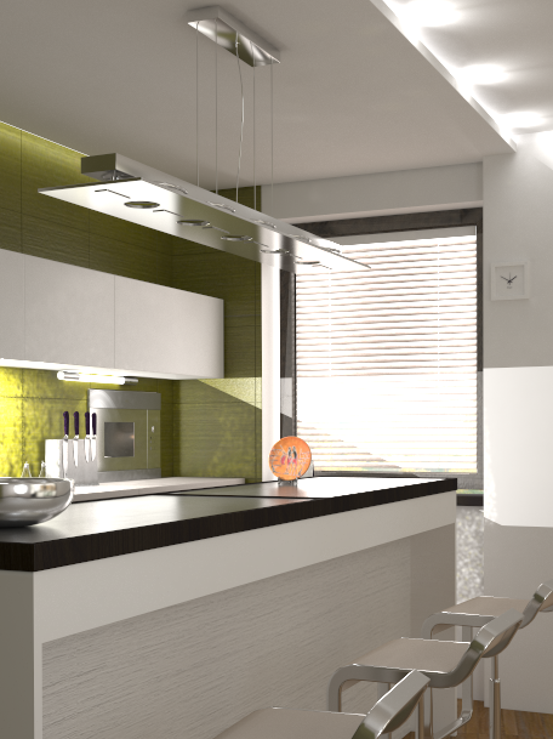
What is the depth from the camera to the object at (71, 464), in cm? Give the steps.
Opposite edges: (44, 462), (98, 462)
Real span parallel to the image plane ≈ 25.1 cm
Span in the image = 98 - 44 = 54 px
Focal length ≈ 1080 px
Distance = focal length * real span / span in the image = 1080 * 25.1 / 54 = 502.0 cm
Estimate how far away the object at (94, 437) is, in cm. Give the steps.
Opposite edges: (96, 412), (96, 460)
Real span parallel to the image plane ≈ 22.5 cm
Span in the image = 460 - 412 = 48 px
Distance = focal length * real span / span in the image = 1080 * 22.5 / 48 = 506.2 cm
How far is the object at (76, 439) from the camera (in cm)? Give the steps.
Opposite edges: (77, 411), (76, 466)
Real span parallel to the image plane ≈ 25.6 cm
Span in the image = sqrt((77 - 76)^2 + (466 - 411)^2) = 55 px
Distance = focal length * real span / span in the image = 1080 * 25.6 / 55 = 502.7 cm
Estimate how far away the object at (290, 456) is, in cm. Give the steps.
Opposite edges: (290, 436), (290, 481)
Real span parallel to the image plane ≈ 18.2 cm
Span in the image = 481 - 436 = 45 px
Distance = focal length * real span / span in the image = 1080 * 18.2 / 45 = 436.8 cm
